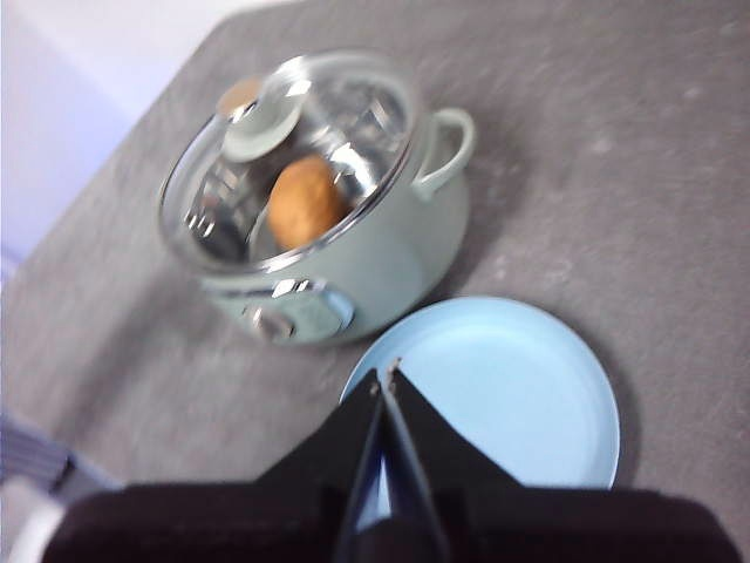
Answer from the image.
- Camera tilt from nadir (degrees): 41
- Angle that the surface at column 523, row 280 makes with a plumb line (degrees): 90
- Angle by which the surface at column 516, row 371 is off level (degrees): 2
